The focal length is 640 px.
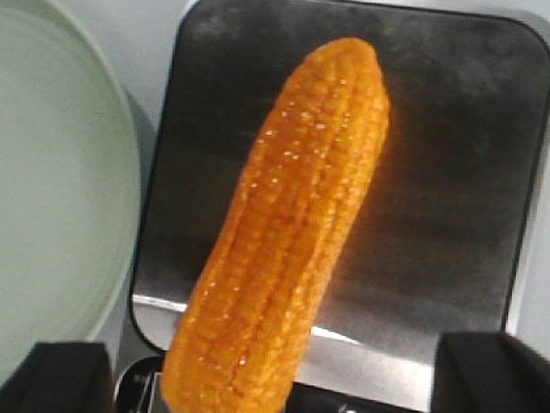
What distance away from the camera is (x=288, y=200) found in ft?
0.659

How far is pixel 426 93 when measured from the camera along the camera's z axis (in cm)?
23.0

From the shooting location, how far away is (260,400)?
200 mm

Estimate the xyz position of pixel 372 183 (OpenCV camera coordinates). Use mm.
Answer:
(35, -8, 232)

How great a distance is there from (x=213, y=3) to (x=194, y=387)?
14.0cm

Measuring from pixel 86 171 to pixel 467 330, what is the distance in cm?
17.1

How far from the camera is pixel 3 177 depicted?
0.958 feet

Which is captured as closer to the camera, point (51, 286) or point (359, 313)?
point (359, 313)

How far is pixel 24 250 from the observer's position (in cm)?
28.9

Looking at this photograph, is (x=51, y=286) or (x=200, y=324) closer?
(x=200, y=324)

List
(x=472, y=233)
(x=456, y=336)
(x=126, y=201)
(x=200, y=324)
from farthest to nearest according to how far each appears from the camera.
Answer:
(x=126, y=201) > (x=472, y=233) > (x=200, y=324) > (x=456, y=336)

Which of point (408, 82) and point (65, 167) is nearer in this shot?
point (408, 82)

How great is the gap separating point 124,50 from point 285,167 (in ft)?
0.410

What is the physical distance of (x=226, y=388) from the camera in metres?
0.200

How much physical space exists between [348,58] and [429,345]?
10.3cm

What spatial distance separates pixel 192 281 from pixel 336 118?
0.086 m

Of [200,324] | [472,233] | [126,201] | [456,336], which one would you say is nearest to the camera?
[456,336]

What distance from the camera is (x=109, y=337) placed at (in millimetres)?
282

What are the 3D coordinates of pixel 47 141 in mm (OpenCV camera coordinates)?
(-102, -29, 288)

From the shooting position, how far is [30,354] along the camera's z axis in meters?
0.108

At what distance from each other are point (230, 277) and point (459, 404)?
0.105 m

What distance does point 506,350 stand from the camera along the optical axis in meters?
0.111

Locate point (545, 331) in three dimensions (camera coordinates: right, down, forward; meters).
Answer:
(0.106, 0.049, 0.257)
